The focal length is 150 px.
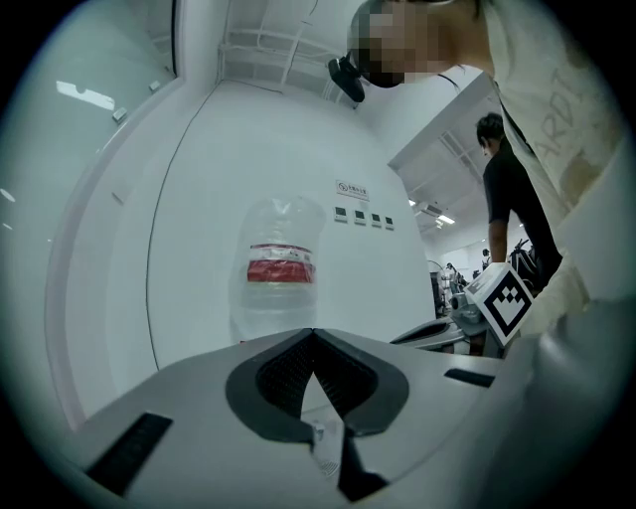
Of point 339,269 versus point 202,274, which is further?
point 339,269

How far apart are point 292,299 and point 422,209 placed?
4.014 meters

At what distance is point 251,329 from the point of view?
362mm

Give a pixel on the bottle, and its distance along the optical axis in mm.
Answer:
(281,268), 392 mm

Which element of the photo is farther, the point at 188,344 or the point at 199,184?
the point at 199,184

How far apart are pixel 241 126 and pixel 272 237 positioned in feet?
3.241

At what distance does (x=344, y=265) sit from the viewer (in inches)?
30.53

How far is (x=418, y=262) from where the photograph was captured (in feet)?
3.487

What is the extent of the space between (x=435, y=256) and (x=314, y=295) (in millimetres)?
5457

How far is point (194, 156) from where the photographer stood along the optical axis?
0.602m

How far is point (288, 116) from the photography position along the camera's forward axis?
981 mm

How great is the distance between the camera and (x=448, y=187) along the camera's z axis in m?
2.494

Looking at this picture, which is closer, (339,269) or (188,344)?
(188,344)

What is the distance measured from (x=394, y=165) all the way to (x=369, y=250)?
1109 mm

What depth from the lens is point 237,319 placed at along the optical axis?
0.395 metres

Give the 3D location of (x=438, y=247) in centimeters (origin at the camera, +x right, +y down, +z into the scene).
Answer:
(416.4, -24.5, 430.3)

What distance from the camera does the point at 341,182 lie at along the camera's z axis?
951 millimetres

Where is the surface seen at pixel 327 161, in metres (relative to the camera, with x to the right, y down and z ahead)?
(0.073, -0.661, 0.964)
